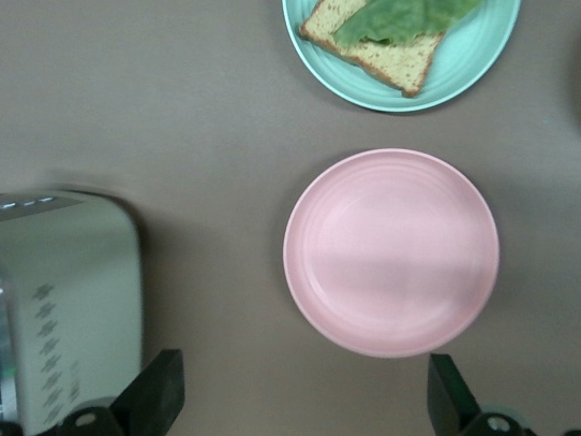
If this photo were rotated 180 degrees, would the toaster end up left of centre?
[1] yes
[2] no
-> [2]
If someone blew on the pink plate at pixel <391, 240> from the side facing the middle of the photo, which way would it drift in the image, left or right?
[1] left
[2] right
-> [2]
